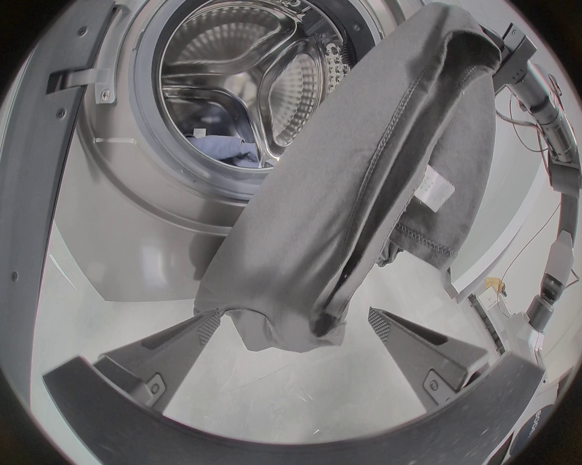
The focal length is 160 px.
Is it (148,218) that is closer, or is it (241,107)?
(148,218)

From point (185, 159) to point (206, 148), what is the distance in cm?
12.6

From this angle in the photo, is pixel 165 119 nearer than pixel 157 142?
No

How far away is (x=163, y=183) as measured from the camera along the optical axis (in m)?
0.150

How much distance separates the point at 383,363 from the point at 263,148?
838 mm

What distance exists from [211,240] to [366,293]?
67.9 cm

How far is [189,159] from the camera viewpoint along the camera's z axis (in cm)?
15.2

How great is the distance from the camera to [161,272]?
0.229 meters

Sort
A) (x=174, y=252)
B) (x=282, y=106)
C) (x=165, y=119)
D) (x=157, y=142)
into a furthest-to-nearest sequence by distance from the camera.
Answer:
(x=282, y=106) > (x=174, y=252) > (x=165, y=119) > (x=157, y=142)

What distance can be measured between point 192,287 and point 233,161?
27.5 centimetres

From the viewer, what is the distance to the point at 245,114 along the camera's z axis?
0.360m

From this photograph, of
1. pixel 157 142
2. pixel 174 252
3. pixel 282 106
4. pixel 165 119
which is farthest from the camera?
pixel 282 106

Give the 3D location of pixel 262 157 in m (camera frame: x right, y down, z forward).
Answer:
(-0.094, -0.245, 0.482)

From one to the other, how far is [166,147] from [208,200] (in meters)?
0.084

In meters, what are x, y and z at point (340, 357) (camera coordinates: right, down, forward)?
(0.149, 0.373, 0.379)

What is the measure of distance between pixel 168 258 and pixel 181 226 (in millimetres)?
77

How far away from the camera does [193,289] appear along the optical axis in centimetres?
30.4

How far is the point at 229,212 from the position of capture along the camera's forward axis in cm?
22.3

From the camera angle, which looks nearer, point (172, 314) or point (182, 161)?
point (182, 161)

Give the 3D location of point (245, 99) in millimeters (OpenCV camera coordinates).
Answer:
(-121, -351, 327)

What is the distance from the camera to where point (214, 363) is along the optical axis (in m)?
0.257

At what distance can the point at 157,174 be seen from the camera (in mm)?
140

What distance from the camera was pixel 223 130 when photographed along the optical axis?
412 millimetres
